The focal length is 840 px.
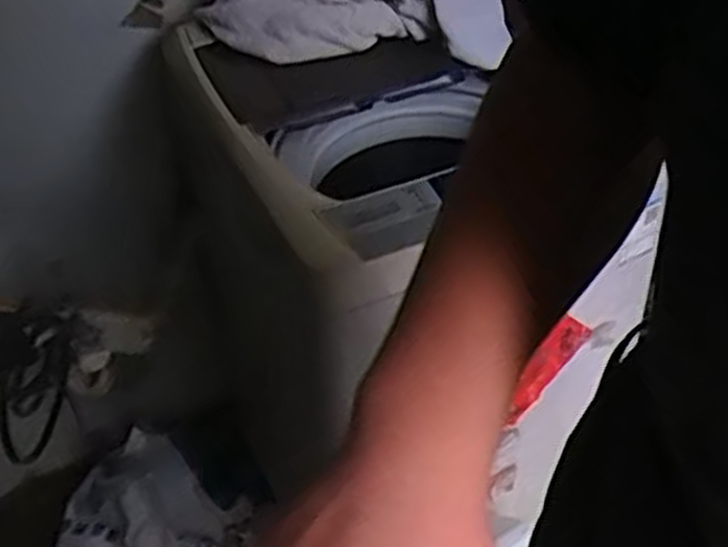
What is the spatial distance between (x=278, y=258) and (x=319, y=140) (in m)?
0.440

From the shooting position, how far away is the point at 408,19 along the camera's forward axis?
3.334ft

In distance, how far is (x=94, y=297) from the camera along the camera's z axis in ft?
4.444

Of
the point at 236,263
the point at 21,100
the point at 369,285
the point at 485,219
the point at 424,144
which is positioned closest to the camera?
the point at 485,219

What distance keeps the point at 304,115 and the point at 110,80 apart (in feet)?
1.239

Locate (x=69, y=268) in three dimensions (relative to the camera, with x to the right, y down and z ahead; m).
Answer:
(-0.429, -0.011, 1.300)

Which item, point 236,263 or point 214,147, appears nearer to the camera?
point 214,147

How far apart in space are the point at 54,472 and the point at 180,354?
0.282 m

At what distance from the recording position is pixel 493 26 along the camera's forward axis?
1.069m

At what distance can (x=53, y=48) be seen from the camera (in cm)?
107.3

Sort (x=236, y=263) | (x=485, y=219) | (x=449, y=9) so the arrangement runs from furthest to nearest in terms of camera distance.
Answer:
1. (x=236, y=263)
2. (x=449, y=9)
3. (x=485, y=219)

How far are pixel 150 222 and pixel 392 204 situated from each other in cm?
58.4

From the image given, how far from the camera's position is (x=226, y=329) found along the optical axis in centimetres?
157.1

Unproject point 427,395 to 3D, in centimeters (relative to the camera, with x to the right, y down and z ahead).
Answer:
(2.6, 4.8, 33.8)

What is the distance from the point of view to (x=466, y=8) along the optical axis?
1.035 meters

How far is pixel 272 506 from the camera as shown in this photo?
154.5cm

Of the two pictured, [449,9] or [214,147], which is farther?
[214,147]

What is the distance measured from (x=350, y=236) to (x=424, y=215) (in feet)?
0.261

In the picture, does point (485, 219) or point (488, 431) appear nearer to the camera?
point (488, 431)

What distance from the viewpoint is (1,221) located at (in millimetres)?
1197

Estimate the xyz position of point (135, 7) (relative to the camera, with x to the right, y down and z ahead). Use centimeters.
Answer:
(-30.2, -35.3, 113.0)

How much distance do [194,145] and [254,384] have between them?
469mm

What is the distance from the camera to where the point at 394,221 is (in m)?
0.851
